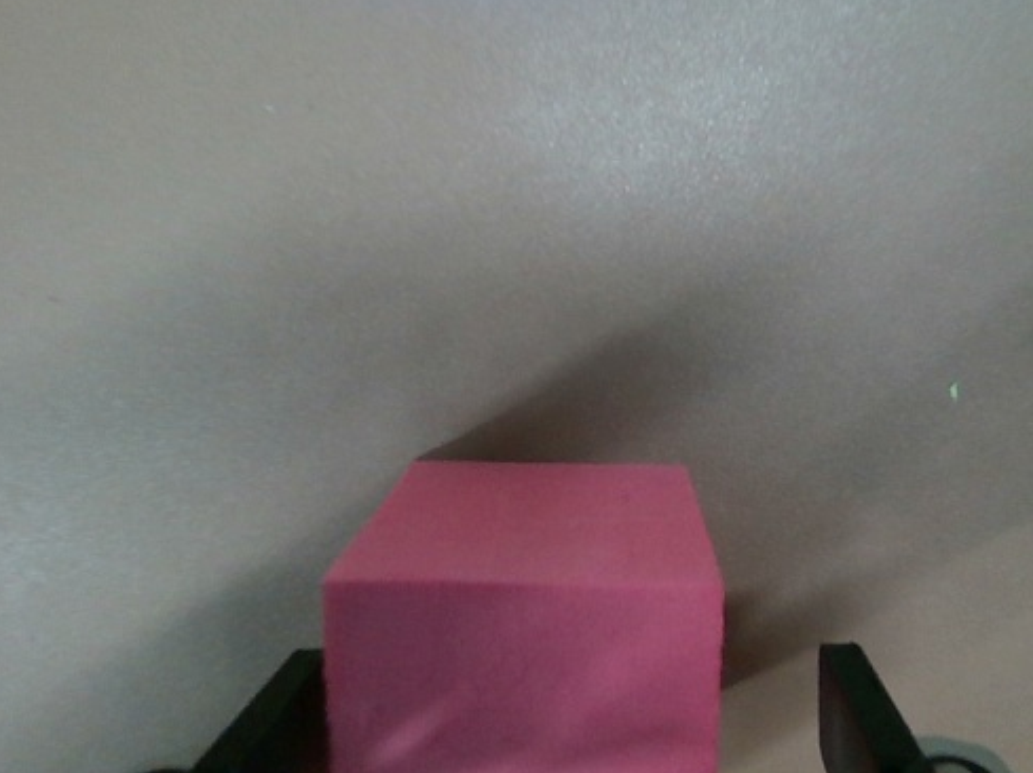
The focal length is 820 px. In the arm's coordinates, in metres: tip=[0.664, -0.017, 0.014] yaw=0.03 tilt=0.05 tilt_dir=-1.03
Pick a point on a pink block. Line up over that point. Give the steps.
Pink block: at (524, 613)
Spot straight below the gripper: (580, 655)
Gap right in the picture ≈ -0.006 m
Gap up in the picture ≈ 0.029 m
Picture right, in the arm's axes = (cos(yaw), sin(yaw)) = (cos(0.03), sin(0.03)) = (1.000, 0.030)
Picture up, in the arm's axes = (-sin(yaw), cos(yaw)) = (-0.030, 1.000)
Move = gap right * picture right + gap up * picture up = -0.006 * (1.000, 0.030) + 0.029 * (-0.030, 1.000) = (-0.007, 0.029) m
New position = tip + move = (0.664, -0.017) + (-0.007, 0.029) = (0.657, 0.012) m
Distance to move = sqrt((-0.007)^2 + 0.029^2) = 0.030 m
Lined up already (within 0.02 m)? 0.030 >= 0.02, so no
